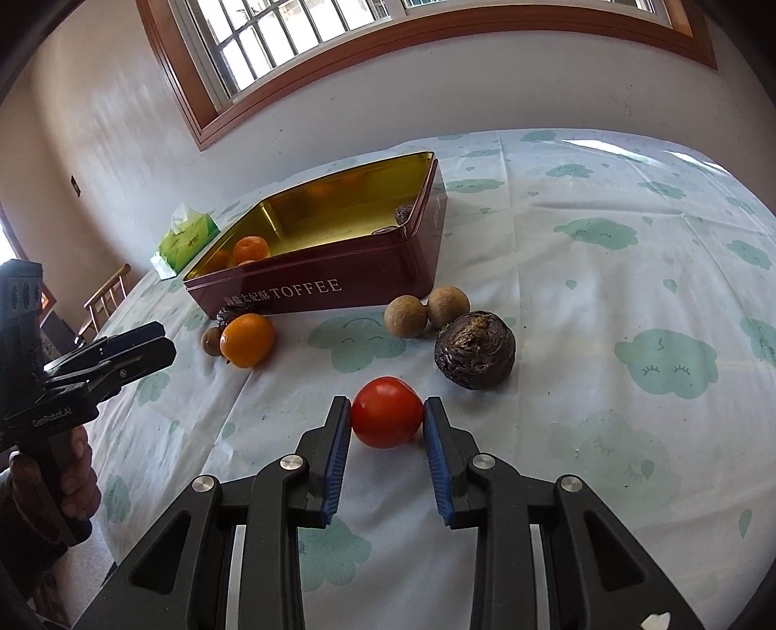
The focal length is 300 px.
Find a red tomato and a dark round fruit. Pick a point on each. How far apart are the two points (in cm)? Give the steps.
Red tomato: at (387, 412), depth ≈ 10.6 cm
Dark round fruit: at (474, 350), depth ≈ 12.2 cm
Difference in the image plane ≈ 4.3 cm
Depth difference = 12.2 - 10.6 = 1.6 cm
Total distance = sqrt(difference in the image plane^2 + depth difference^2) = sqrt(4.3^2 + 1.6^2) = 4.6 cm
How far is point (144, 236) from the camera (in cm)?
130.6
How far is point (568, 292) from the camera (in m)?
0.151
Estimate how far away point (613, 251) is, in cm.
16.0
